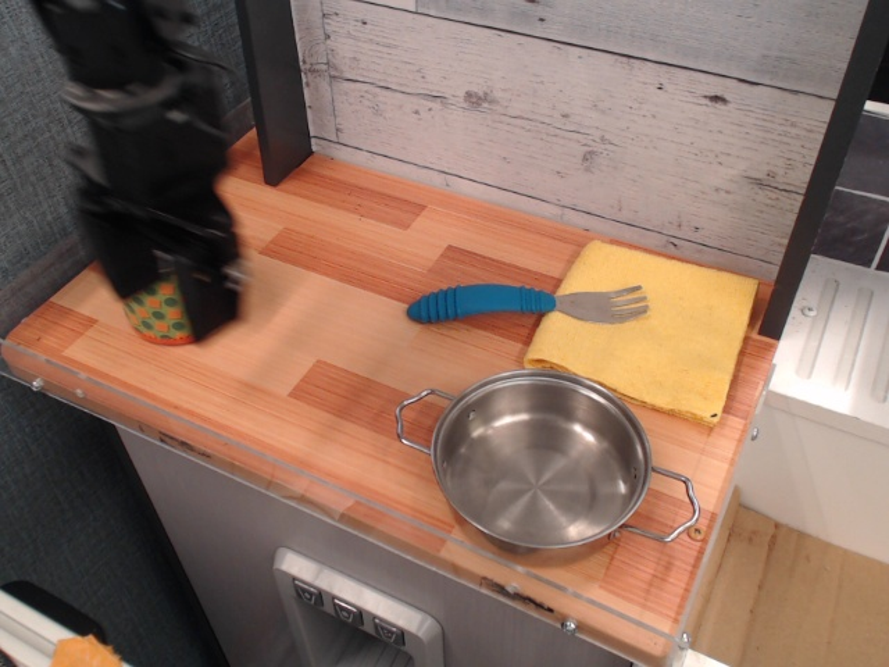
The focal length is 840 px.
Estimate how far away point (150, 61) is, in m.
0.318
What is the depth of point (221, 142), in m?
0.358
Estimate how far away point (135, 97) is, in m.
0.312
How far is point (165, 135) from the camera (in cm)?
33.4
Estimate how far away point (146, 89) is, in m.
0.316
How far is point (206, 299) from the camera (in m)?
0.352
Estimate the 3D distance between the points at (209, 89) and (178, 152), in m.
0.028
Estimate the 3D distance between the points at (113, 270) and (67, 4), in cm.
12.8
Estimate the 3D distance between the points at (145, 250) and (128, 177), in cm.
6.9
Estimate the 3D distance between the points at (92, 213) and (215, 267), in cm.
7.1
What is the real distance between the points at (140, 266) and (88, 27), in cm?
12.7
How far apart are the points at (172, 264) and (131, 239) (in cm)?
6.0
